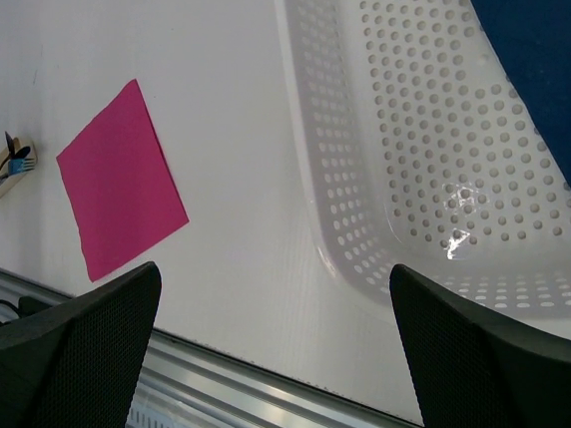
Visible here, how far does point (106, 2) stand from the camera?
50.9cm

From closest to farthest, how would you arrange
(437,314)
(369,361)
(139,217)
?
(437,314) → (369,361) → (139,217)

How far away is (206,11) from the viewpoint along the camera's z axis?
0.424 meters

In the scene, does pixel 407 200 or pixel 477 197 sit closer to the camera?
pixel 477 197

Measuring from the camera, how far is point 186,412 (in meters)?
0.458

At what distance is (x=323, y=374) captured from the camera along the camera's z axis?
0.365m

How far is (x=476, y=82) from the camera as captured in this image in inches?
11.48

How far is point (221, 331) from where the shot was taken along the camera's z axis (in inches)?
16.80

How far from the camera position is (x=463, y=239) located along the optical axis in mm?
299

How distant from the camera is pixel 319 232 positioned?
0.885 feet

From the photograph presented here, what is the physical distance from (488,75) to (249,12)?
0.238 meters

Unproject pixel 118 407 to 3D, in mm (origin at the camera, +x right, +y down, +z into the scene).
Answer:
(-47, 54, 107)

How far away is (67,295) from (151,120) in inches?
12.11

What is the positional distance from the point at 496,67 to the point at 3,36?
0.748 meters

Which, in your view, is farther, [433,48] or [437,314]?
[433,48]

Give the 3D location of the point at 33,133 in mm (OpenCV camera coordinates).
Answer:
(-399, -128, 610)

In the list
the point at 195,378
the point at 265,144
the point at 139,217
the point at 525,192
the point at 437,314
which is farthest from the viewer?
the point at 139,217

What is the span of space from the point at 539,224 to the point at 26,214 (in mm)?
700

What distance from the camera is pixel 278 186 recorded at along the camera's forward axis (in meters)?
0.384

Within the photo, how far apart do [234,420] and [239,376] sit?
0.051m

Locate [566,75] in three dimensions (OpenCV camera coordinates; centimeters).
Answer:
(18.5, -9.1, 25.8)

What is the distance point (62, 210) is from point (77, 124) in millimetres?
130

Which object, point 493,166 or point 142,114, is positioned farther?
point 142,114
